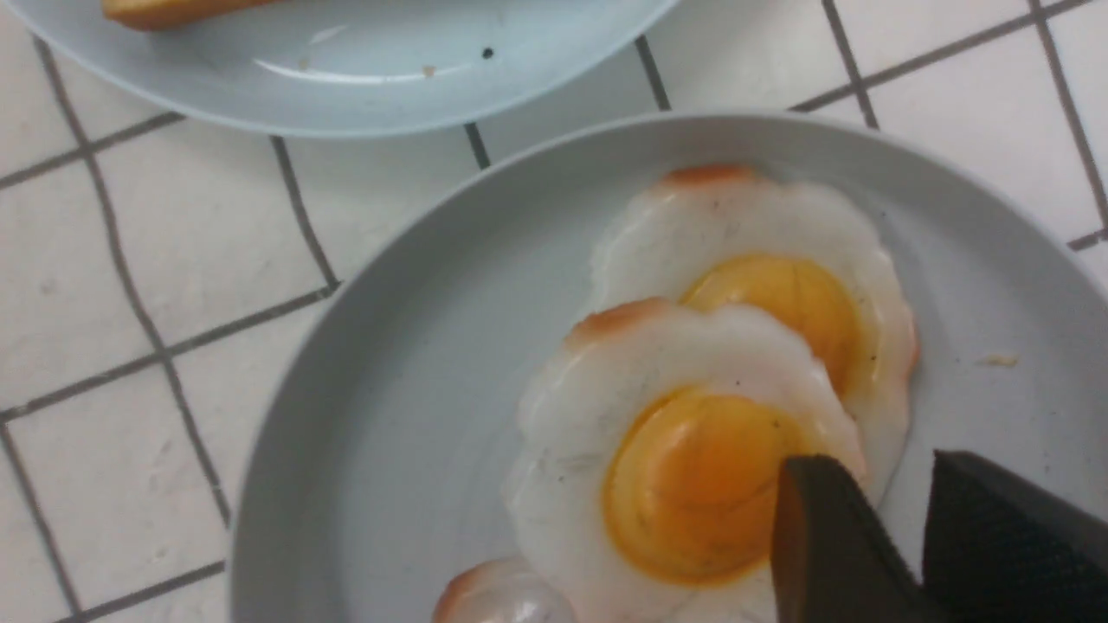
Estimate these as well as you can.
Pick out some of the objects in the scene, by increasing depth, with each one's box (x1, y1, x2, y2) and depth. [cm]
fried egg: [504, 299, 866, 623]; 15.2 cm
fried egg: [589, 165, 918, 502]; 16.1 cm
light blue plate: [4, 0, 679, 138]; 16.8 cm
gray plate: [230, 114, 1108, 623]; 17.1 cm

